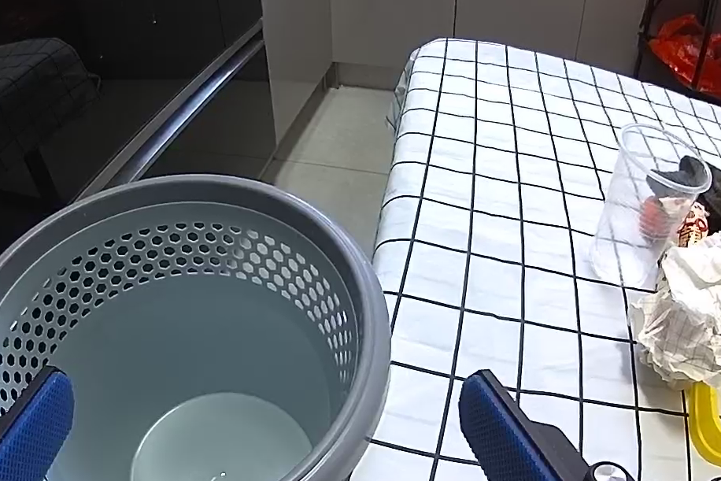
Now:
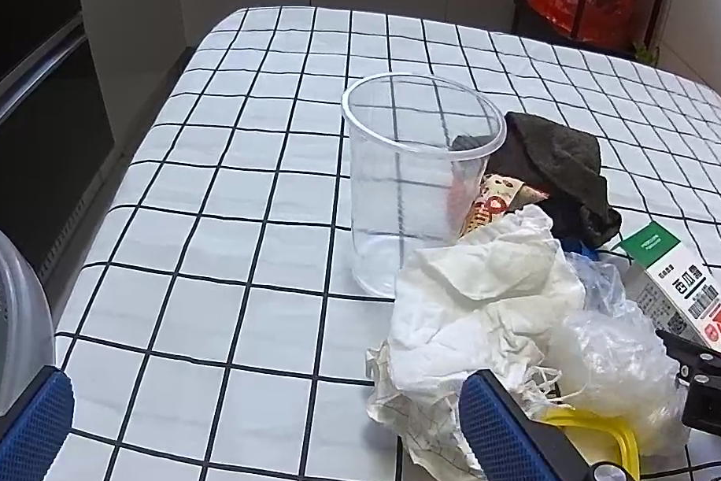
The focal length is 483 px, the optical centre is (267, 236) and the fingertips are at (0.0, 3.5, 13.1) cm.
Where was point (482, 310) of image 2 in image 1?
[707, 290]
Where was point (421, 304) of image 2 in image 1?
[678, 279]
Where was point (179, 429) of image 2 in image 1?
[495, 365]
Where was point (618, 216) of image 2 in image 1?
out of view
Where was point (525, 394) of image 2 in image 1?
out of view
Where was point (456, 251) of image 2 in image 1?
[691, 250]
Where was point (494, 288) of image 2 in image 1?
[714, 277]
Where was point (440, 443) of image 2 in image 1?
[694, 353]
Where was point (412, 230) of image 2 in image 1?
[620, 238]
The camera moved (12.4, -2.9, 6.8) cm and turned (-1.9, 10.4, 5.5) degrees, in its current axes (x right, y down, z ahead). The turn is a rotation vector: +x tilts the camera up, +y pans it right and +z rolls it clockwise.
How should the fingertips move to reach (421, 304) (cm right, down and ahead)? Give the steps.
In image 1: (678, 279)
Lens distortion: too large to triangulate
Depth ≈ 17.1 cm
Right of the camera ≈ 5.7 cm
Down from the camera ≈ 2.5 cm
Offset = (right, down, depth) - fingertips = (5.7, 2.5, 17.1) - (0.0, 3.5, 13.1) = (5.7, -1.0, 4.0) cm
Is that point where the fingertips would close? no
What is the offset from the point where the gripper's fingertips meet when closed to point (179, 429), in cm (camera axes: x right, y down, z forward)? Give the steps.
In image 1: (495, 365)
Lens distortion: too large to triangulate
Depth ≈ 19.1 cm
Right of the camera ≈ -3.8 cm
Down from the camera ≈ 8.2 cm
Offset = (right, down, depth) - fingertips = (-3.8, 8.2, 19.1) - (0.0, 3.5, 13.1) = (-3.8, 4.7, 6.0) cm
Is that point where the fingertips would close? no
